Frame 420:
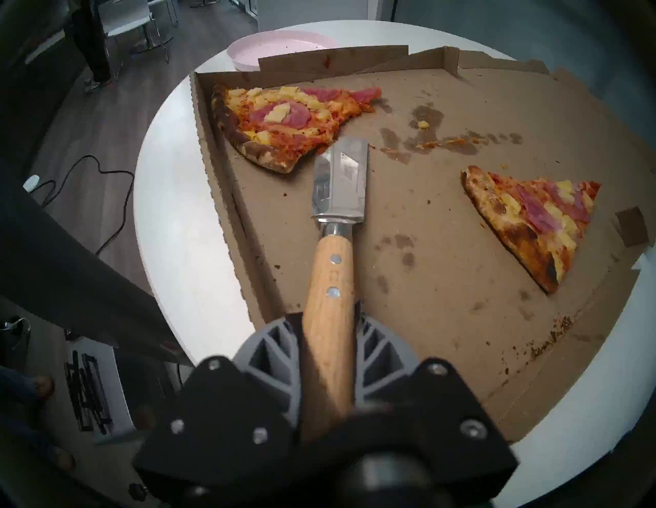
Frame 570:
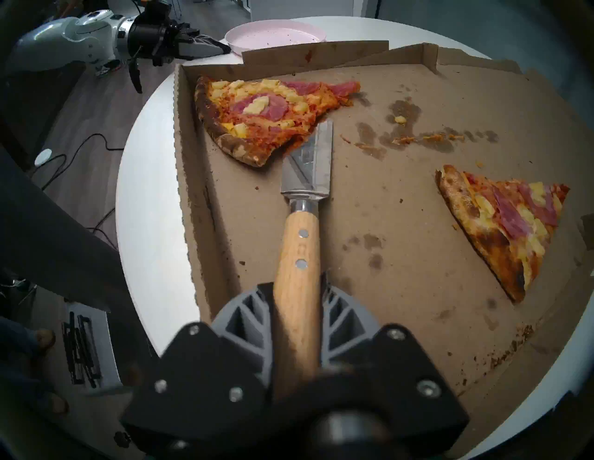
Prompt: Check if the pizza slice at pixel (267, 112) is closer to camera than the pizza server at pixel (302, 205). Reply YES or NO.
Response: NO

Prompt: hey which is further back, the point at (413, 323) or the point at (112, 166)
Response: point at (112, 166)

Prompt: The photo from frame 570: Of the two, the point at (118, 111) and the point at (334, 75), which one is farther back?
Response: point at (118, 111)

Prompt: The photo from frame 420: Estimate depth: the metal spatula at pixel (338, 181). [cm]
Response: 19.0

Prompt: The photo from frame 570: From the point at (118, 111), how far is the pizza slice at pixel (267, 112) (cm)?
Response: 203.6

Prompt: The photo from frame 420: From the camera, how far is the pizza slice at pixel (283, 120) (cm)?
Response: 26.6

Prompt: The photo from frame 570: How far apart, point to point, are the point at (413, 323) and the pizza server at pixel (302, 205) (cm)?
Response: 11.4

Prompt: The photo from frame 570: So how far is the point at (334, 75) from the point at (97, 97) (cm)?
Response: 254.6

